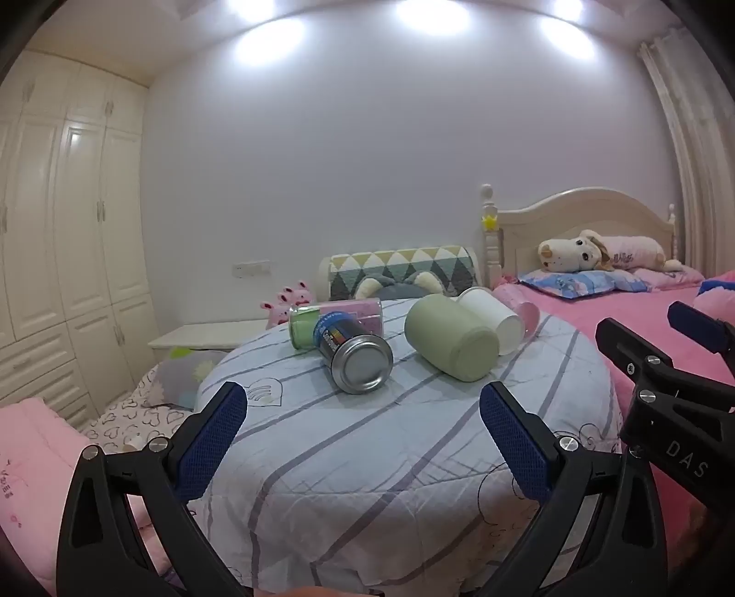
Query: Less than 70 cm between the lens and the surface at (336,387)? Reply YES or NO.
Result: YES
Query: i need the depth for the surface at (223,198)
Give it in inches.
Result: 56.6 in, roughly.
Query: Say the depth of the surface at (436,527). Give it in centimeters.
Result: It's 12.8 cm away.
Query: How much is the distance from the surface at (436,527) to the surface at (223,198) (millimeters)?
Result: ~1726 mm
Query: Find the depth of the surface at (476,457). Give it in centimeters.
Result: Close to 16.3 cm.
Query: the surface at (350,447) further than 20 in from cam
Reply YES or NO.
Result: NO
